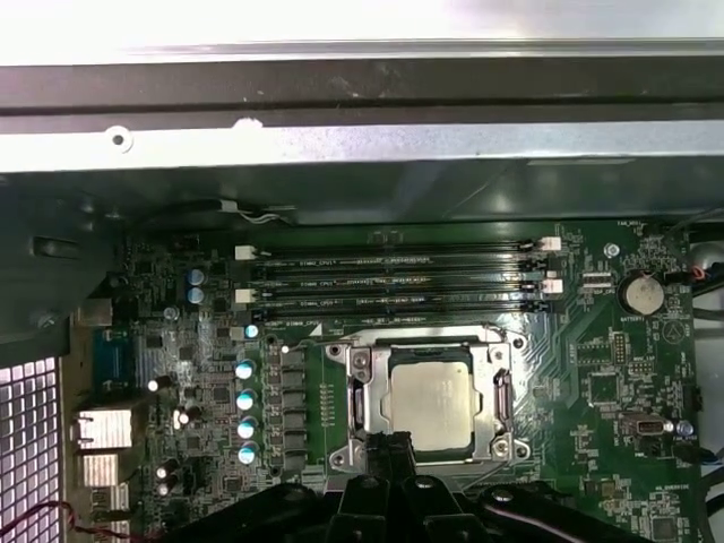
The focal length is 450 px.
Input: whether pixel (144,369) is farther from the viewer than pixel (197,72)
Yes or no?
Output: yes
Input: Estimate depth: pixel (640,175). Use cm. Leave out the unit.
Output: 14.8
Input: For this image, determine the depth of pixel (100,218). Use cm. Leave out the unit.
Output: 16.9
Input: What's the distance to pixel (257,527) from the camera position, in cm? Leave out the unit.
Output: 9.3
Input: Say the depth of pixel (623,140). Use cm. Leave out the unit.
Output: 8.2
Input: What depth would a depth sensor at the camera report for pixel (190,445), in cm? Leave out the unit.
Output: 22.4
